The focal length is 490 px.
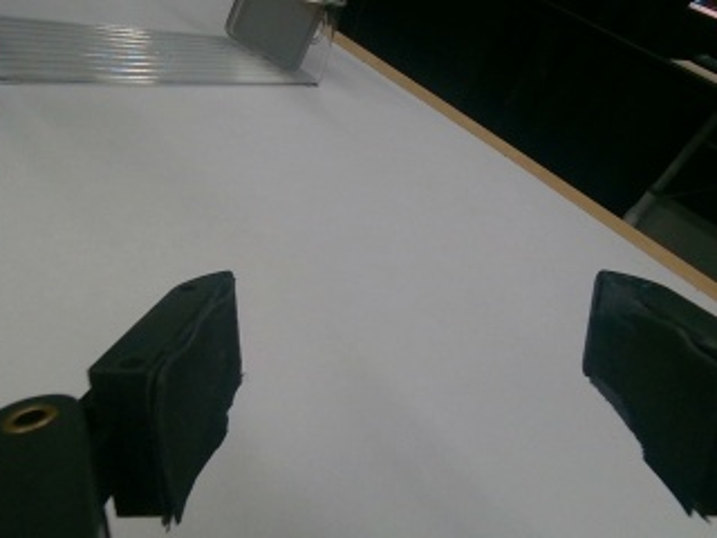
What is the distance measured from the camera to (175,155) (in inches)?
11.28

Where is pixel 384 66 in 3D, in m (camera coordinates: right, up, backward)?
(0.032, 0.254, -0.607)

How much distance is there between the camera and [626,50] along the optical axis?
0.986 metres

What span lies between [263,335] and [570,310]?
0.191 m

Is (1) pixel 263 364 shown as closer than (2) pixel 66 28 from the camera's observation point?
Yes

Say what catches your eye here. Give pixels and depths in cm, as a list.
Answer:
- tray (135,52): 36.8 cm

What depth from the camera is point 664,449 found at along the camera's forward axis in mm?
76

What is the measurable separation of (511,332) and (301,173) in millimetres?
163

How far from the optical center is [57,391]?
16.2 cm

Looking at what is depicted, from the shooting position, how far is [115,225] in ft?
0.747

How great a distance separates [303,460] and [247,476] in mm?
20

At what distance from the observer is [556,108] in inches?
61.38

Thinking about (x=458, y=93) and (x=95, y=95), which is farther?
(x=458, y=93)

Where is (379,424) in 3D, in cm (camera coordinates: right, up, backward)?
(0.8, -6.1, -19.1)

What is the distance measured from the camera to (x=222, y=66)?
403 mm

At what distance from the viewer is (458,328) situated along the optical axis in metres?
0.250

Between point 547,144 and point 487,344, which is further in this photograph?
point 547,144

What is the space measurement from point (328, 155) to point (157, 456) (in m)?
0.303
